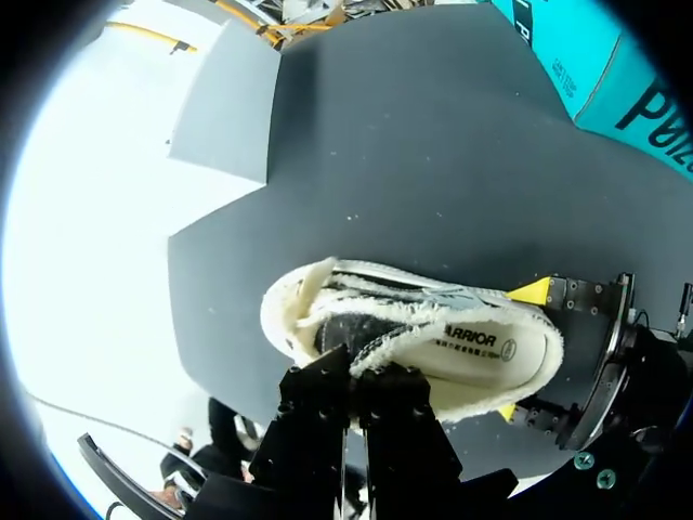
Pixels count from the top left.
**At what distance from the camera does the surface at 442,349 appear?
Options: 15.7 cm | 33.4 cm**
15.7 cm

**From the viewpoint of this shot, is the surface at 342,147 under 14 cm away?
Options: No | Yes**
No

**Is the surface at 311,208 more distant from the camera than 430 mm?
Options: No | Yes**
No

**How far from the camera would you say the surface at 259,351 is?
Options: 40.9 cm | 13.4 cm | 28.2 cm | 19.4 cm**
28.2 cm

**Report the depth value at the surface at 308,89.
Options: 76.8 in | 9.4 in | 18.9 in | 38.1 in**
9.4 in

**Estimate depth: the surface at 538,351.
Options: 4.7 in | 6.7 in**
4.7 in

